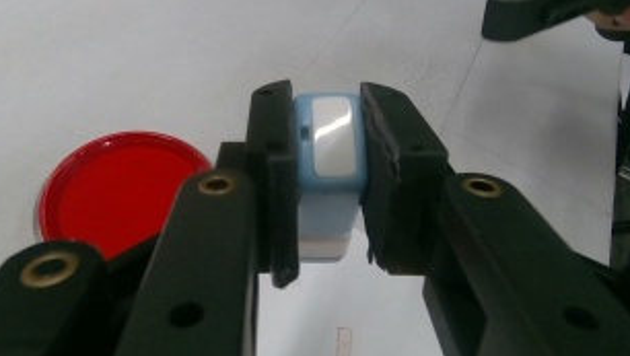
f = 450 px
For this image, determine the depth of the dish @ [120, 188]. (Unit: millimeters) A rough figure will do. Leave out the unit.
194

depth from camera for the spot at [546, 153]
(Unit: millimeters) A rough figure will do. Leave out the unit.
287

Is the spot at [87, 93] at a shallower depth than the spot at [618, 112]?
Yes.

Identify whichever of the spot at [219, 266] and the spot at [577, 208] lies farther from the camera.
spot at [577, 208]

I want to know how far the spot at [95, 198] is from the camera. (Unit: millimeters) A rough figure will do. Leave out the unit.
188

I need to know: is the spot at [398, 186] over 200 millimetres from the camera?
No.

